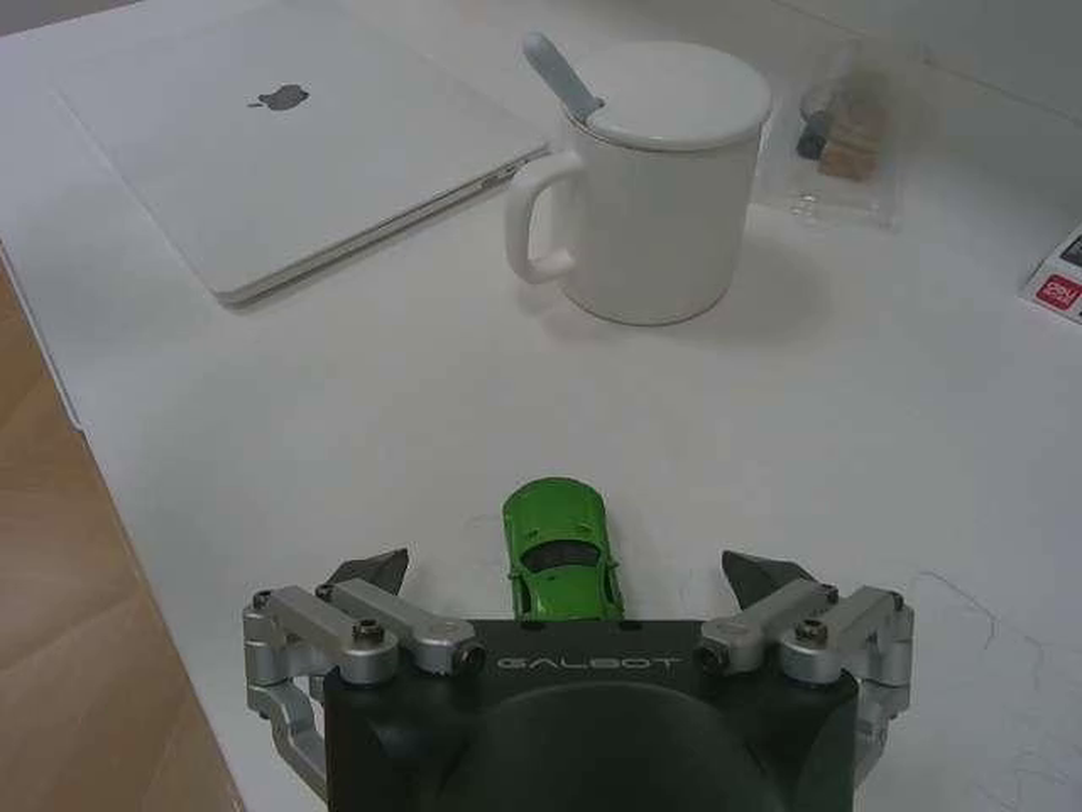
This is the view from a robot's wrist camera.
**need width of the white mug near x=646, y=188
(in inches)**
3.9 inches.

**Please tell me the depth of the white desk near x=323, y=425 as seen from the camera. (in inches)**
11.3 inches.

**What's the distance to the green toy car near x=562, y=548 from the camera position (inches)?**
9.0 inches.

